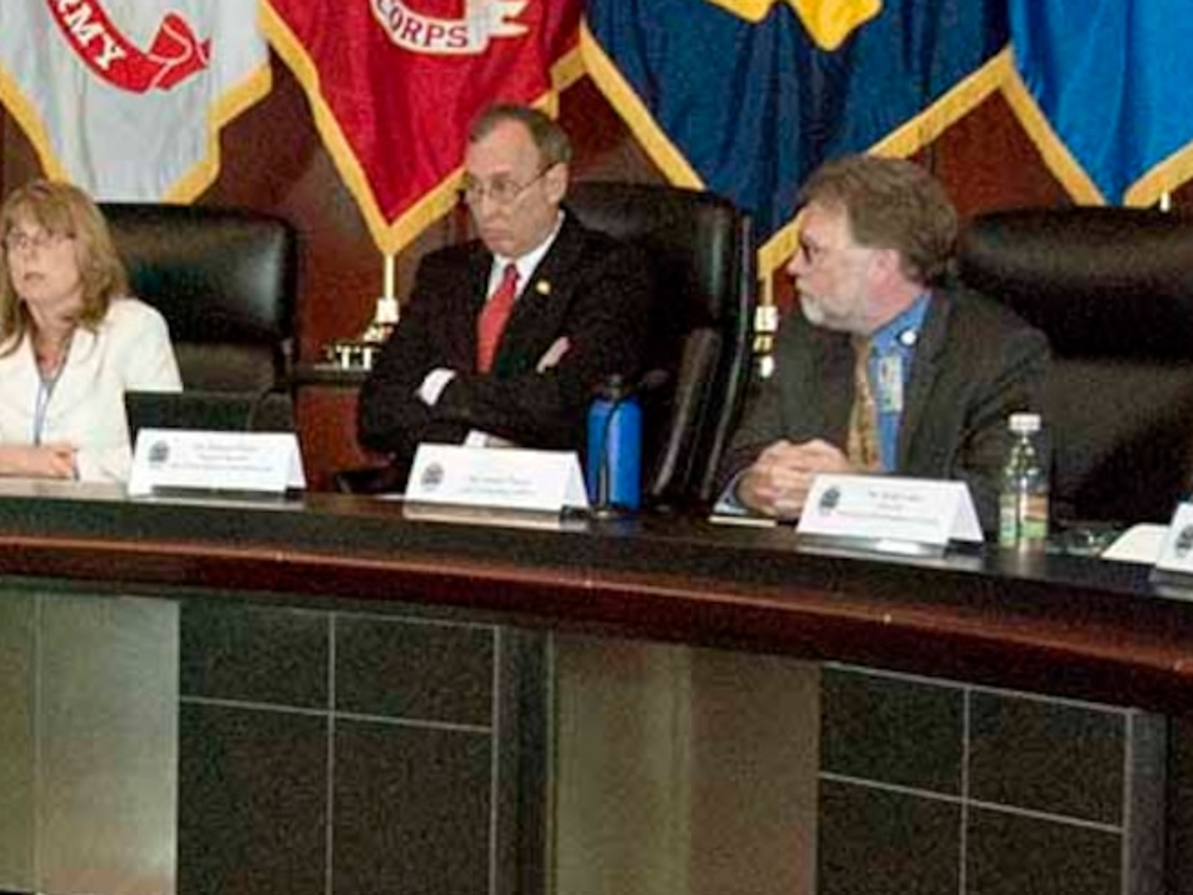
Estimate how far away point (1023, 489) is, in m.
4.24
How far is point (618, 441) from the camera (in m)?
4.71
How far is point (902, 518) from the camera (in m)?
4.14
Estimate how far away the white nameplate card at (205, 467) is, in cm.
475.4
